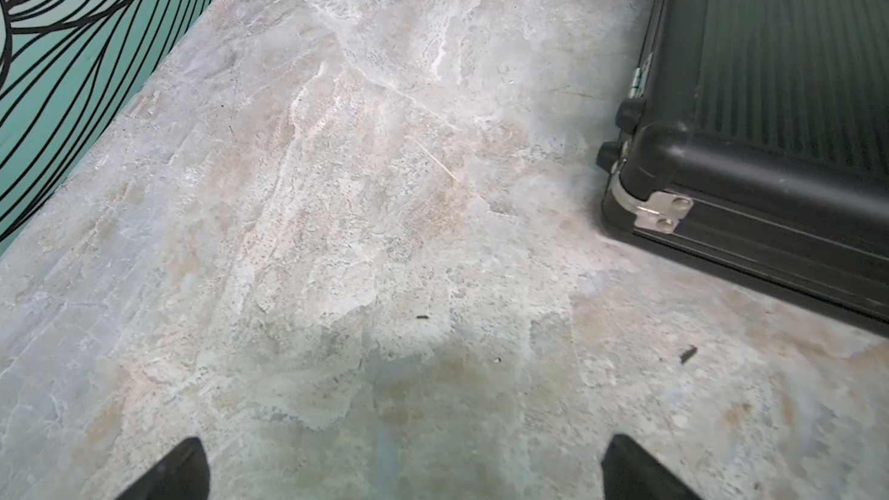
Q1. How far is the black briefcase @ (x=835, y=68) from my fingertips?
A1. 0.226 m

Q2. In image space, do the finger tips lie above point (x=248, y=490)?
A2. yes

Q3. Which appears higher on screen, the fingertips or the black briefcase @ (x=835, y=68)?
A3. the black briefcase @ (x=835, y=68)

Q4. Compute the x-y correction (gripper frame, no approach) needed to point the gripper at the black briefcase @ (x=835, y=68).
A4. 0.182 m right, 0.064 m up

